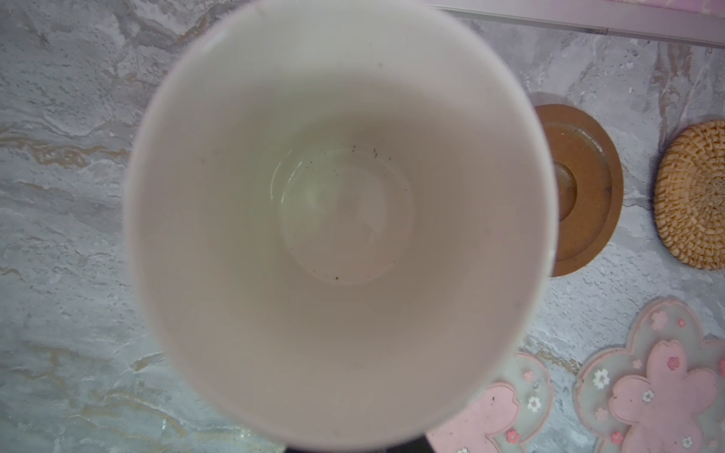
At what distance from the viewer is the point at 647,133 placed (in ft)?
0.63

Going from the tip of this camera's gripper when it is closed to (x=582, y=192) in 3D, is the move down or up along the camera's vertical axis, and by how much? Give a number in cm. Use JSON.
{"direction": "up", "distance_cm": 7.0}

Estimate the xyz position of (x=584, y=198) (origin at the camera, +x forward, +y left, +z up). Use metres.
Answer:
(0.179, -0.159, 0.015)

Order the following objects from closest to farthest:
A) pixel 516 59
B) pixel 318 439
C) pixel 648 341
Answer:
pixel 318 439
pixel 516 59
pixel 648 341

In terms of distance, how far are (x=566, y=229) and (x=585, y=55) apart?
12.0 cm

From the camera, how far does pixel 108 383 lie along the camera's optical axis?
0.15 meters

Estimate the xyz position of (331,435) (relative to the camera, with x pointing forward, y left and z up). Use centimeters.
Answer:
(5.8, 0.6, -4.5)

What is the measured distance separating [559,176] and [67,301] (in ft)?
1.06

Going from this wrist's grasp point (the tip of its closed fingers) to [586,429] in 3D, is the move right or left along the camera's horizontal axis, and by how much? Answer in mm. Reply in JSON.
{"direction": "right", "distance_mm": 176}

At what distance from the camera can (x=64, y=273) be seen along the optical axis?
0.490 ft

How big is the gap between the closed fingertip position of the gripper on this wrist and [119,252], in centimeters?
15.9

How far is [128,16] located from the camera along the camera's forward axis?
0.485 feet

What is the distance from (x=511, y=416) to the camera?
188 millimetres

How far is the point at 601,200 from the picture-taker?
0.18m

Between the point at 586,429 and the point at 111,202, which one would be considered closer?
the point at 111,202

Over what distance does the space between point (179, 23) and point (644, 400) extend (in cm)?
41.5

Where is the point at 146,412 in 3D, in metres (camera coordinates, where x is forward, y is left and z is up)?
(0.158, 0.133, -0.111)

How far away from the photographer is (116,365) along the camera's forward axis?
155 mm

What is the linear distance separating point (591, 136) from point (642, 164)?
61 mm

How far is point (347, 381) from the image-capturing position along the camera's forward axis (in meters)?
0.08

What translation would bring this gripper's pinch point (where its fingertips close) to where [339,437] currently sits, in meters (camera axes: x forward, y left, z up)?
(-0.037, 0.004, 0.005)

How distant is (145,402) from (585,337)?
30.9 cm

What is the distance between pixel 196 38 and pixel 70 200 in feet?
0.38

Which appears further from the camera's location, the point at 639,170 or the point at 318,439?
the point at 639,170

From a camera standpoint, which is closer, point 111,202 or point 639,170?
point 111,202

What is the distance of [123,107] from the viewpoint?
14.9 centimetres

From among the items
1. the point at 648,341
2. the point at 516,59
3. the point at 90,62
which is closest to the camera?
the point at 90,62
